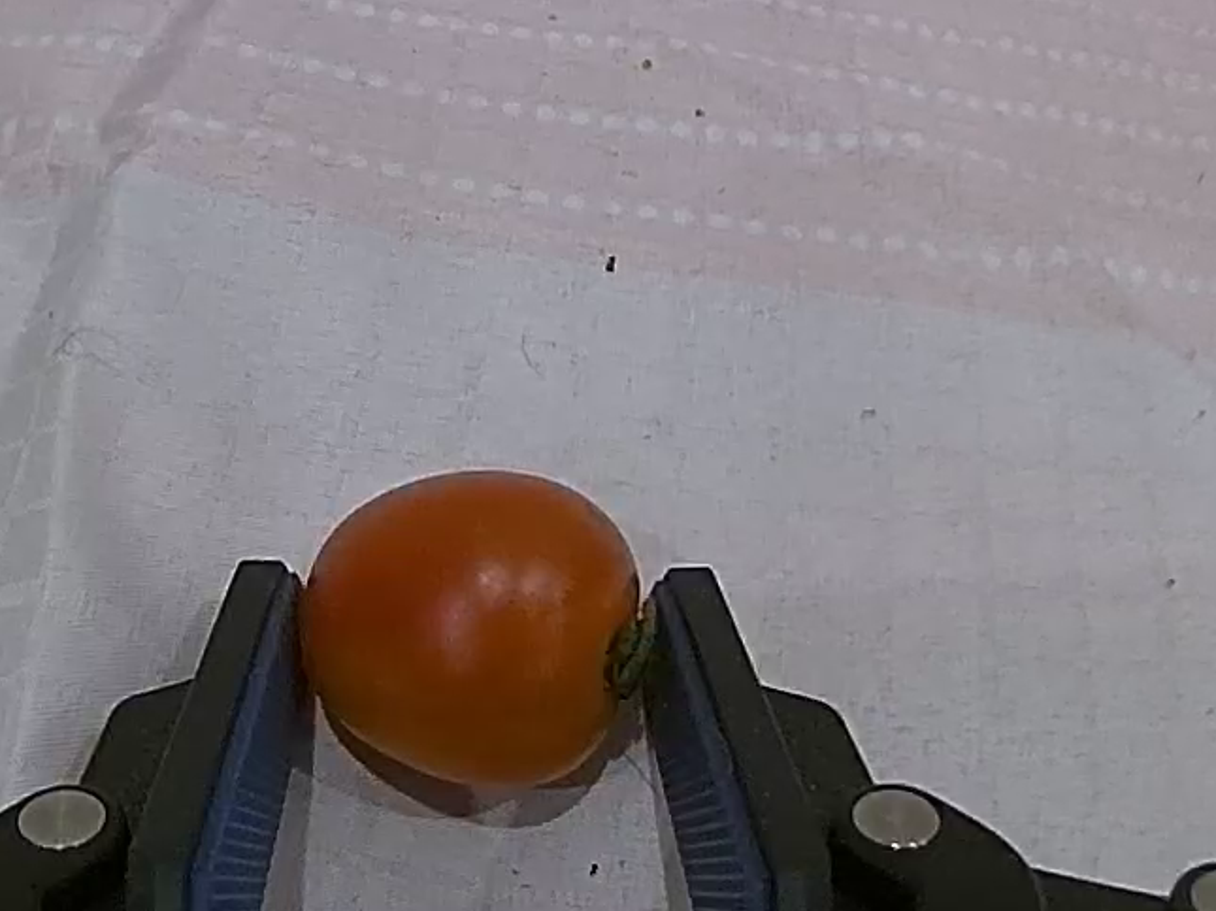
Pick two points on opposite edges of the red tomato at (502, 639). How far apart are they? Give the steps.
Physical size ≈ 3.4 cm
Opposite edges: (300, 639), (643, 639)
Size in pixels = 643 - 300 = 343 px
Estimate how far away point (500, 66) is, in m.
0.190
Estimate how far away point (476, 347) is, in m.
0.153
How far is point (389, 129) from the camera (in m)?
0.179
